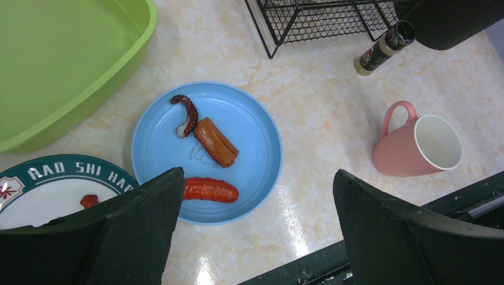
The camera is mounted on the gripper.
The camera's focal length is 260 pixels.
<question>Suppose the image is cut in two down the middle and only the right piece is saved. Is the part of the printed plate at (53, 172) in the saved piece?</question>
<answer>no</answer>
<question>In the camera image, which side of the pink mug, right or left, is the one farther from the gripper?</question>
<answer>right</answer>
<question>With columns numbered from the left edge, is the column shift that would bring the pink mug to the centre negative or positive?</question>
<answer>negative</answer>
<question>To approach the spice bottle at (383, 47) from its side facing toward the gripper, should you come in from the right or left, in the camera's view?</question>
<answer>left</answer>
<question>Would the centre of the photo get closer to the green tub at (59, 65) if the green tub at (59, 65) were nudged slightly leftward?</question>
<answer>no</answer>
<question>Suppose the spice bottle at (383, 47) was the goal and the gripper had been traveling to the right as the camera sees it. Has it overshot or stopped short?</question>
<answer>stopped short</answer>
